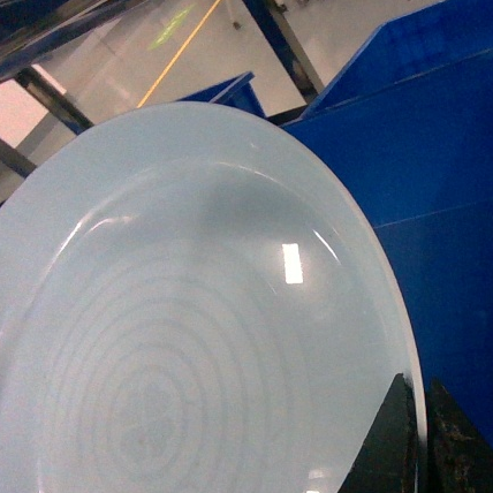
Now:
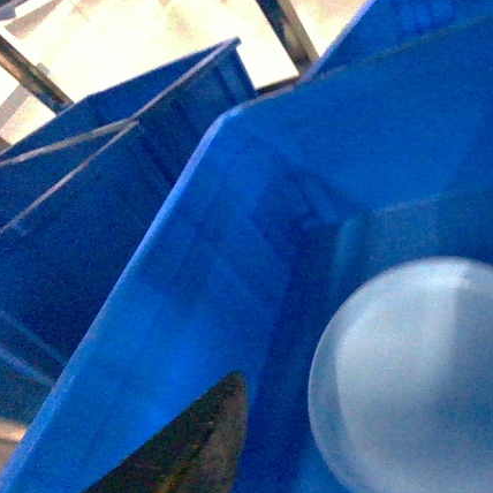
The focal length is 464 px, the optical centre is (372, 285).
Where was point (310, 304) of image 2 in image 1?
hidden
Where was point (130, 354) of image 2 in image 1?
hidden
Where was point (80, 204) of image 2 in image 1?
hidden
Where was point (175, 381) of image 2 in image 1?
hidden
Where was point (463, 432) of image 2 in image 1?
hidden
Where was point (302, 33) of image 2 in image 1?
[309, 68]
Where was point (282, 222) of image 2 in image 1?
hidden
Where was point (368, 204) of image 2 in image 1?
hidden
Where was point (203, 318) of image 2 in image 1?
hidden
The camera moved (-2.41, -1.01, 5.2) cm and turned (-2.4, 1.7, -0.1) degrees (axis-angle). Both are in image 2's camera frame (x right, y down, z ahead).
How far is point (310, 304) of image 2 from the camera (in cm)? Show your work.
In image 1: hidden, so can't triangulate
Depth ≈ 47.9 cm
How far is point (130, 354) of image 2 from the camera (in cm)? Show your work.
In image 1: hidden, so can't triangulate
Depth ≈ 30.0 cm
